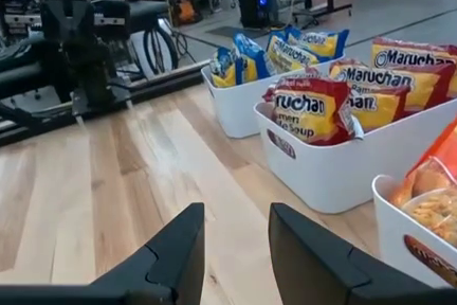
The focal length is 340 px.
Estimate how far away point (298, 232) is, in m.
0.081
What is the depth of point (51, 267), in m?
0.352
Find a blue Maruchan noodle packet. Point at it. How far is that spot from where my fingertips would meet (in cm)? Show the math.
Where the fingertips would meet: pixel (236, 217), depth ≈ 10.9 cm
Blue Maruchan noodle packet: pixel (324, 42), depth ≈ 49.8 cm
Ahead = object depth - fingertip depth = 49.8 - 10.9 = 38.9 cm
Right of the fingertips ≈ 16.6 cm
Down from the fingertips ≈ -18.9 cm
Total distance = √(ahead² + right² + down²) = √(38.9² + 16.6² + (-18.9)²) = 46.3 cm
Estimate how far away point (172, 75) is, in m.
0.806
